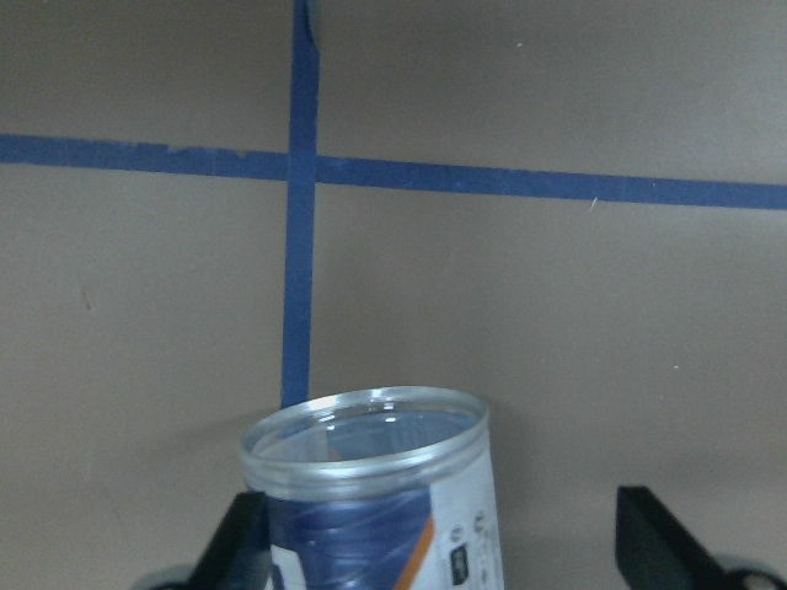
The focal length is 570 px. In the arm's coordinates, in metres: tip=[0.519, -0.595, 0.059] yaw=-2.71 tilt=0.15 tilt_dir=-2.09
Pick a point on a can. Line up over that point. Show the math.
Can: pixel (375, 479)
Spot straight below the gripper: (432, 491)
Gap right in the picture: about -0.017 m
Gap up in the picture: about 0.006 m
Picture right, in the arm's axes = (cos(yaw), sin(yaw)) = (cos(-2.71), sin(-2.71)) = (-0.908, -0.418)
Picture up, in the arm's axes = (-sin(yaw), cos(yaw)) = (0.418, -0.908)
Move = gap right * picture right + gap up * picture up = -0.017 * (-0.908, -0.418) + 0.006 * (0.418, -0.908) = (0.018, 0.002) m
New position = tip + move = (0.519, -0.595) + (0.018, 0.002) = (0.537, -0.593) m
Distance to move = sqrt(0.018^2 + 0.002^2) = 0.018 m
Lined up before moving (within 0.02 m)? 0.018 < 0.02, so yes
